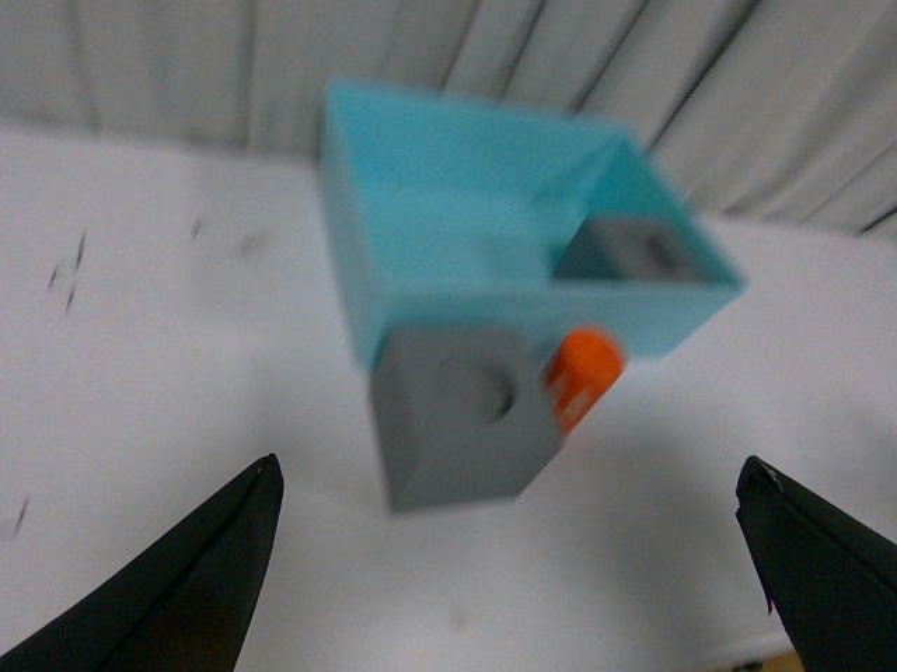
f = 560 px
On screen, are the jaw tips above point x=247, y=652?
yes
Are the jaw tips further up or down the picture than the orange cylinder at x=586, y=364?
down
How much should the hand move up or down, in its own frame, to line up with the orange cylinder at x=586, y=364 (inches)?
down: 4.9 in
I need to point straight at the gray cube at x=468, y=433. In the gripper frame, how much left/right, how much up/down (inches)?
right: 0.1 in and down: 5.2 in
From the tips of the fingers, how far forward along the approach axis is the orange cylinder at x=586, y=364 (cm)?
roughly 23.4 cm
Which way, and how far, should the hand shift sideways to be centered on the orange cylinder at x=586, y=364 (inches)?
right: 3.2 in
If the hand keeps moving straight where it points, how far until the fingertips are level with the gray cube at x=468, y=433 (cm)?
roughly 17.1 cm
